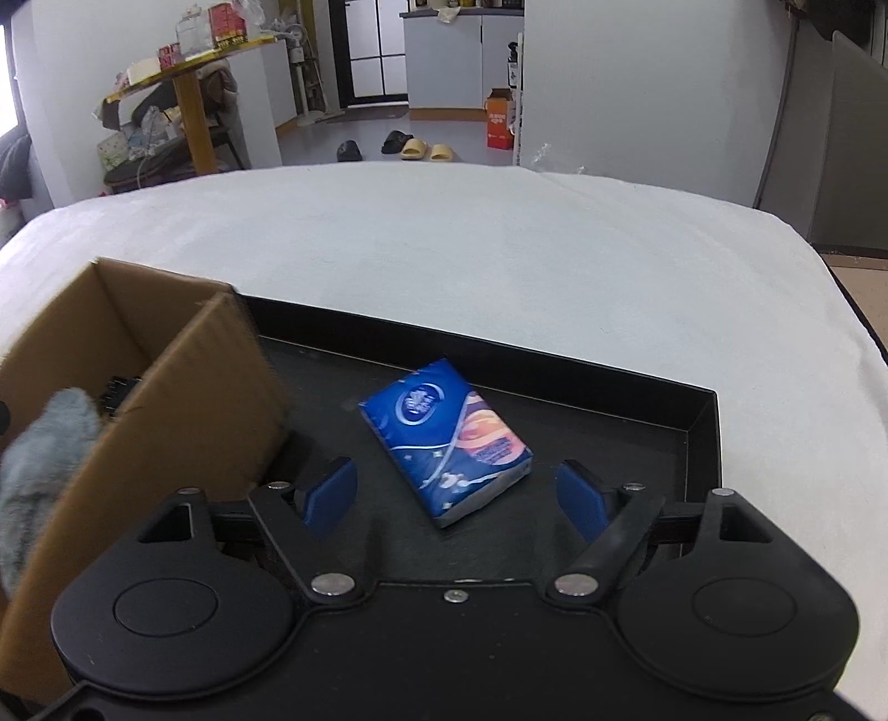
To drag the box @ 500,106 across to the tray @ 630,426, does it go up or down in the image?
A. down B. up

A. down

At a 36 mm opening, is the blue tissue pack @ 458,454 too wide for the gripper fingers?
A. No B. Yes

B. Yes

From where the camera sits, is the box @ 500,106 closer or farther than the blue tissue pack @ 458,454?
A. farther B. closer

A. farther

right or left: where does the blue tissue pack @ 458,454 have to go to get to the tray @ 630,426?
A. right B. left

A. right

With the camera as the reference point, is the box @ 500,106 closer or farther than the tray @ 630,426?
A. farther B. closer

A. farther

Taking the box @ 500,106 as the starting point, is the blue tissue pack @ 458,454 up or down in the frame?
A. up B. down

B. down

